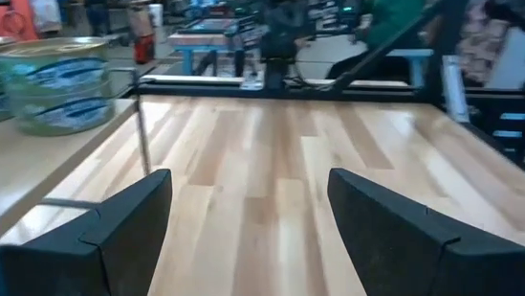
**Is 10 cm more than the distance from the fingertips to the green-labelled gold-topped tin at <53, 66>?
1: No
2: Yes**
1

